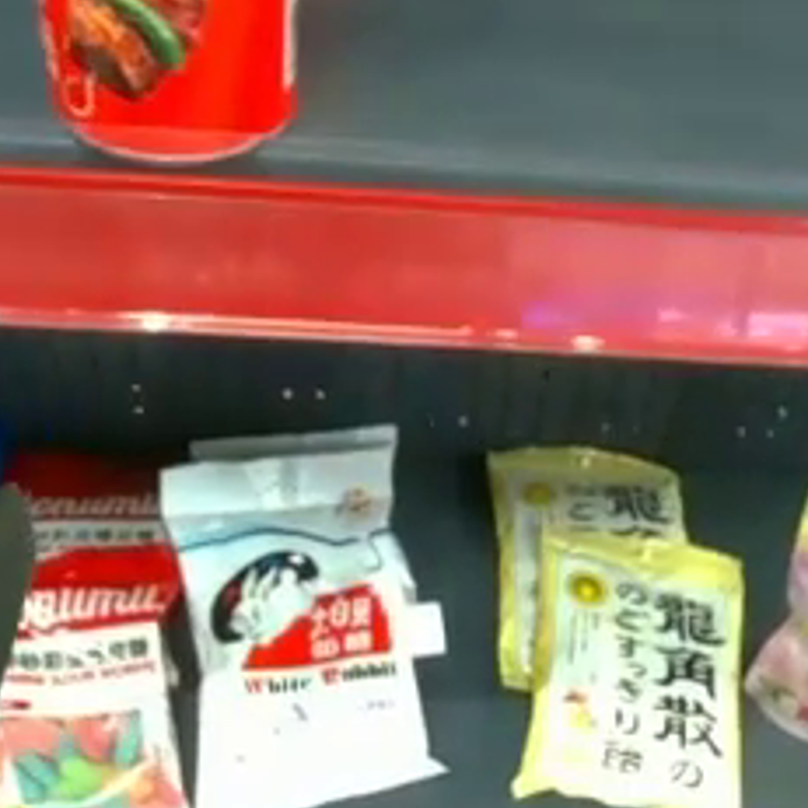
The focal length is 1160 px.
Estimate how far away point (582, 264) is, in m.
0.314
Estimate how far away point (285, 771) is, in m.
0.653
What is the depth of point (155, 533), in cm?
72.2
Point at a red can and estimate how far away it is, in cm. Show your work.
Pixel: (166, 8)
Edge pixels: (47, 50), (292, 50)
Span in the image = 292 - 47 = 245 px
True span: about 6.0 cm
Distance from the camera = focal length * true span / span in the image = 1160 * 6.0 / 245 = 28.4 cm
